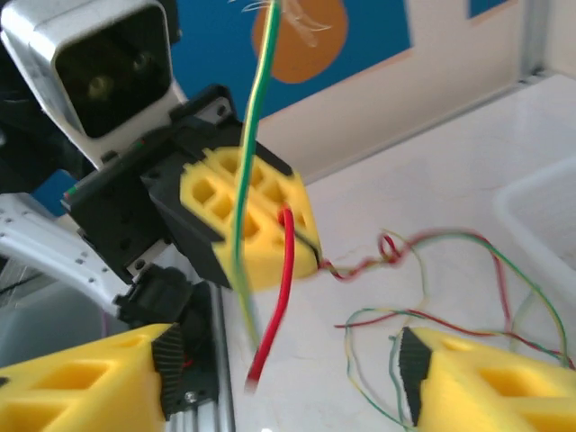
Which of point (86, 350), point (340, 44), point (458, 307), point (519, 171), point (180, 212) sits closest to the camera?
point (86, 350)

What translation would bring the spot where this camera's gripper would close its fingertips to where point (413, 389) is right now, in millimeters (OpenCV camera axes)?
(29, 7, -12)

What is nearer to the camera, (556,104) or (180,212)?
(180,212)

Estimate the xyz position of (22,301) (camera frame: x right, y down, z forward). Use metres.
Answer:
(-0.589, 0.190, 0.783)

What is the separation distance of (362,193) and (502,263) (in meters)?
0.25

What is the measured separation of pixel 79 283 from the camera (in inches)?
16.10

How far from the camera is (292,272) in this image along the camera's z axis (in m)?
0.14

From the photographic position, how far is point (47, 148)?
0.23 meters

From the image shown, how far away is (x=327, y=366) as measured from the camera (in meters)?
0.43

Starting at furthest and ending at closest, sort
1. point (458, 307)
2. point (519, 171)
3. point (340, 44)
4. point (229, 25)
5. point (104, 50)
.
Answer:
point (340, 44)
point (229, 25)
point (519, 171)
point (458, 307)
point (104, 50)

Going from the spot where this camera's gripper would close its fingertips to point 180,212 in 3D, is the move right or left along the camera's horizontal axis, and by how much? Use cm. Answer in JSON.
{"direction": "left", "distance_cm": 4.3}

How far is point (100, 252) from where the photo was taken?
0.518ft

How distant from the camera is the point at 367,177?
0.64 m

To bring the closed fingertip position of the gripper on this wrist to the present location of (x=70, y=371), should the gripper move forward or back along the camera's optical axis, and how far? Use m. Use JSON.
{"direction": "back", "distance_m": 0.024}

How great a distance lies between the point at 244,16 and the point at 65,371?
595mm

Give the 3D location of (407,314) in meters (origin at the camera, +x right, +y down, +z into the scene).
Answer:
(0.149, 0.121, 0.433)

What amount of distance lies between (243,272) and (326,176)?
560 millimetres

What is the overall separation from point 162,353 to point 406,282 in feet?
1.42

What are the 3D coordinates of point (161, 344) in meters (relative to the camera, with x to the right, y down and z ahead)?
(-0.028, 0.029, 0.079)

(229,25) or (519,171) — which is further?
(229,25)

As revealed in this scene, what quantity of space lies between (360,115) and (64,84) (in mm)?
657

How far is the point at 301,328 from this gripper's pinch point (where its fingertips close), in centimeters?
40.2

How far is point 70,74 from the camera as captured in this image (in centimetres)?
10.6

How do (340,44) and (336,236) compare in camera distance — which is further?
(340,44)

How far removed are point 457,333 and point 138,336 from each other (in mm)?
403

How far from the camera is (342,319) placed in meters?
0.47

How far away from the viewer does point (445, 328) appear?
0.41 metres
